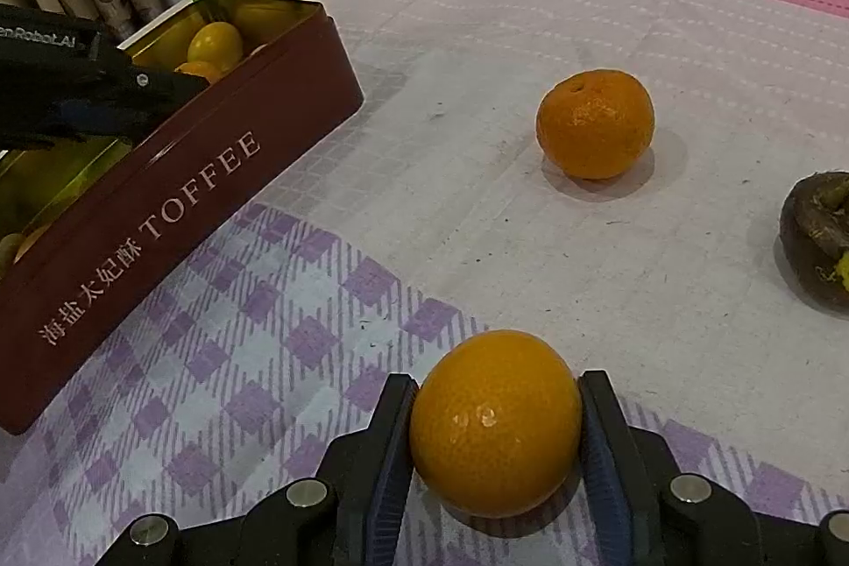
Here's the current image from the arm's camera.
A bar sliding in from the left side of the image would reach which one last, the round orange citrus fruit at (496, 413) or the dark brown fruit at (846, 236)?
the dark brown fruit

If a visual-servo error is the dark brown fruit at (846, 236)'s pixel position minus the round orange citrus fruit at (496, 413)'s, does the x part of that error point left or right?
right

If the screen darkens row by row starting at the top, which of the round orange citrus fruit at (496, 413) or the dark brown fruit at (846, 236) goes dark first?
the dark brown fruit

